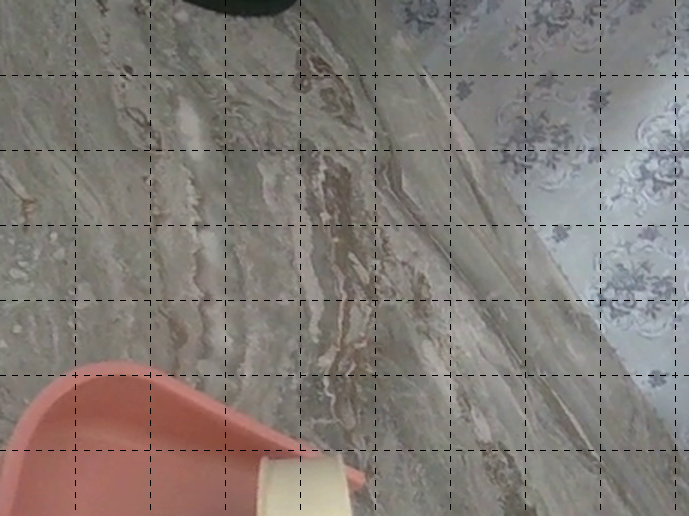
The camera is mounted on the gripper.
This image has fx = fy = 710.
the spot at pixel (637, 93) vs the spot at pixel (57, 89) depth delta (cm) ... 19
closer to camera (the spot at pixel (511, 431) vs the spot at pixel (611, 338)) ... spot at pixel (511, 431)
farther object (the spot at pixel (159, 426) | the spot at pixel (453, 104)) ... spot at pixel (453, 104)
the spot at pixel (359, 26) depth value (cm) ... 47
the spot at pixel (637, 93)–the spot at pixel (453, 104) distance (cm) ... 12
